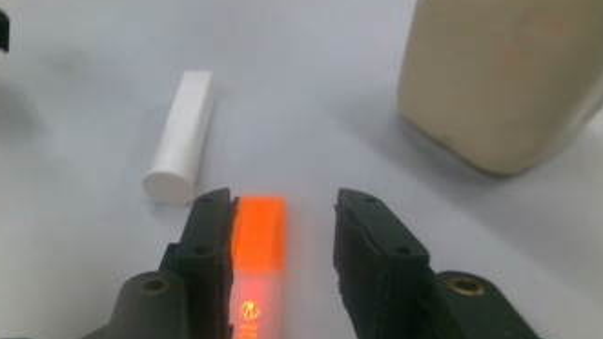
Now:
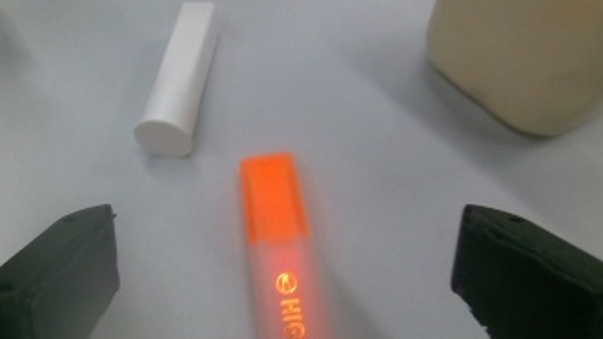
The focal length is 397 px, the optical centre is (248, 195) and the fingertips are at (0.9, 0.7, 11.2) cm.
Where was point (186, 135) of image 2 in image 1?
[189, 184]
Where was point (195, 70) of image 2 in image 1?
[197, 127]
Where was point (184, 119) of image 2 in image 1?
[188, 170]
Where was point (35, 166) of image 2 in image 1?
[49, 218]
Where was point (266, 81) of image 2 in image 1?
[260, 135]
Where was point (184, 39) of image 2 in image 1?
[186, 102]
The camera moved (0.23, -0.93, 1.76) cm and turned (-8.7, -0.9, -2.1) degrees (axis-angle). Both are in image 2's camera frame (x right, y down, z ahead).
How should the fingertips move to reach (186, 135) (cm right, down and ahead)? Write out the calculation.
Match in image 1: (189, 184)
Lens distortion: small
With the camera's turn undone = (189, 184) rotated by (8.7, 0.9, 2.1) degrees = (196, 121)
Shift in y = 121 - 135 = -14 px
Pixels from centre = 121 - 195 = -74 px
Depth = (focal length * move down - pixels from centre * move ahead) / shift = (397 * (-0.93) - (-74) * 1.76) / (-14) = (-369.21 - (-130.24)) / (-14) = -238.97 / (-14) = 17.1 cm
Right of the camera = (x - centre x) * depth / focal length = (186 - 248) * 17.1 / 397 = -2.7 cm
Down from the camera = (y - centre y) * depth / focal length = (135 - 195) * 17.1 / 397 = -2.6 cm
From the fingertips = (right, down, depth) - fingertips = (-2.7, -2.6, 17.1) - (0.9, 0.7, 11.2) = (-3.6, -3.3, 5.9) cm
Would the fingertips close on that exact spot? no
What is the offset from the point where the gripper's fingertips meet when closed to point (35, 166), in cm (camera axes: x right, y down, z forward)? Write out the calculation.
Match in image 1: (49, 218)
Lens distortion: small
With the camera's turn undone = (49, 218) rotated by (8.7, 0.9, 2.1) degrees = (56, 150)
Shift in x = 56 - 35 = 21 px
Pixels from centre = 56 - 248 = -192 px
Depth = (focal length * move right - pixels from centre * move ahead) / shift = (397 * 0.23 - (-192) * 1.76) / 21 = (91.31 - (-337.92)) / 21 = 429.23 / 21 = 20.4 cm
Right of the camera = (x - centre x) * depth / focal length = (35 - 248) * 20.4 / 397 = -10.9 cm
Down from the camera = (y - centre y) * depth / focal length = (166 - 195) * 20.4 / 397 = -1.5 cm
From the fingertips = (right, down, depth) - fingertips = (-10.9, -1.5, 20.4) - (0.9, 0.7, 11.2) = (-11.8, -2.2, 9.2) cm
Would the fingertips close on that exact spot? no
